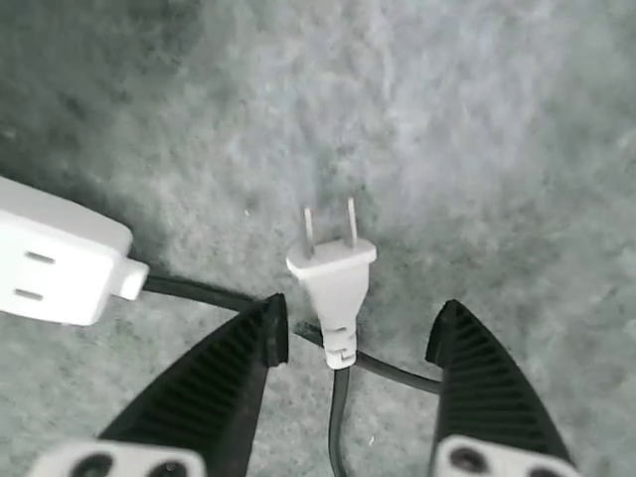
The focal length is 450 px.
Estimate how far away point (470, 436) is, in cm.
7.9
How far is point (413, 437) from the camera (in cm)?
17.2
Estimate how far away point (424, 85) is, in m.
0.12
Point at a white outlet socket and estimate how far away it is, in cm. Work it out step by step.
Location: (55, 266)
Opposite edges: (50, 321), (79, 205)
Size in the image = sqrt((79 - 50)^2 + (321 - 205)^2) = 120 px
Physical size ≈ 3.4 cm
Distance from the camera = focal length * physical size / size in the image = 450 * 3.4 / 120 = 12.8 cm
